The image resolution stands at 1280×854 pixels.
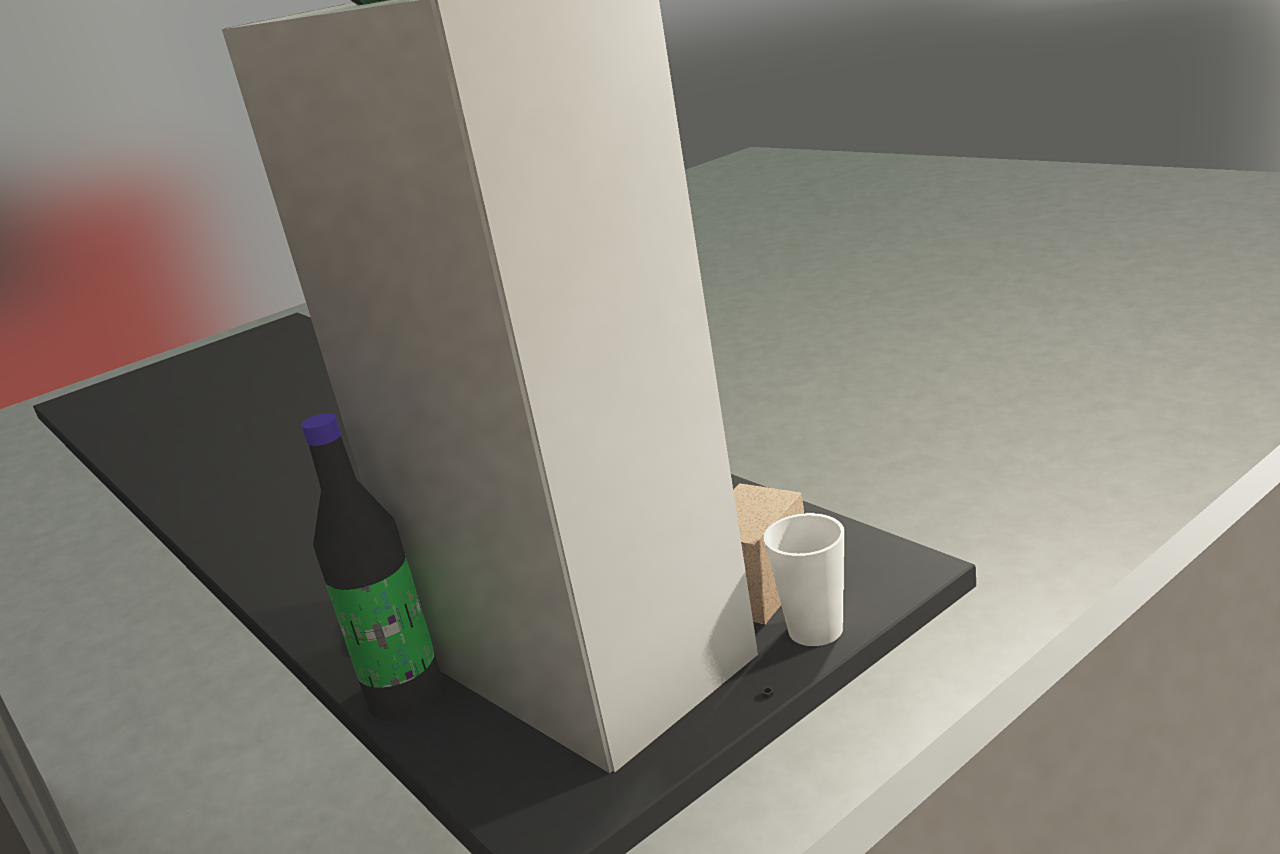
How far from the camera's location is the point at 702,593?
3.185ft

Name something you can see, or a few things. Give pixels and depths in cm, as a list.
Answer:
- bottle (370,585): 98.8 cm

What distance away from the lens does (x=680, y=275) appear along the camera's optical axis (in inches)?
34.46

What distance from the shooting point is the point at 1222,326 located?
11.125ft

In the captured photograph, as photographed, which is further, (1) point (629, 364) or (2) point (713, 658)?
(2) point (713, 658)

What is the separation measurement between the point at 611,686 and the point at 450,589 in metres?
0.194

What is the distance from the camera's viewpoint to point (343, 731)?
7.551 ft

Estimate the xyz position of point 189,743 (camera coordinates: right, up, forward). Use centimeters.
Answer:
(-96.5, -67.8, 235.4)

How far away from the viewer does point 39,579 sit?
3.187 m

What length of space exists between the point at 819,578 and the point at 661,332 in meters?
0.290

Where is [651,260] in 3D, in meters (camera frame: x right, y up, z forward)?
(0.009, 0.129, 0.850)

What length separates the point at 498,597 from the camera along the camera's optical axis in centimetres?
94.9

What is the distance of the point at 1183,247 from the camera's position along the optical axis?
4.081 metres

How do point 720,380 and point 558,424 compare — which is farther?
point 720,380

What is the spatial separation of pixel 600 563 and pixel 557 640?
82mm

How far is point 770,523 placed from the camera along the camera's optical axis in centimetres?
108.0

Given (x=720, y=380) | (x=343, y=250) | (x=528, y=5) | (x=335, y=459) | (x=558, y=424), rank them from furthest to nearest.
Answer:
(x=720, y=380)
(x=335, y=459)
(x=343, y=250)
(x=558, y=424)
(x=528, y=5)

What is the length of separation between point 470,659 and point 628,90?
54.8 cm
